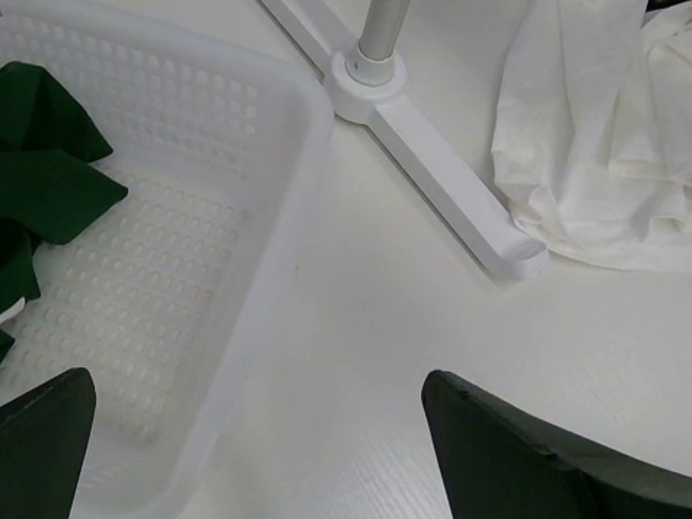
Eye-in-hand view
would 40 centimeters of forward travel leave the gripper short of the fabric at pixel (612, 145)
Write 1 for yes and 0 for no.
0

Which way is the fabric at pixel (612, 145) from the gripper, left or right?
Right.

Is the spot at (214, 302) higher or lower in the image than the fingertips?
Higher.

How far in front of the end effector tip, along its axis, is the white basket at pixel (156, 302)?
17.0 centimeters.

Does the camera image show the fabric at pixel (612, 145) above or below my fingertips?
Above.

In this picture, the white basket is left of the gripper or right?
Left.

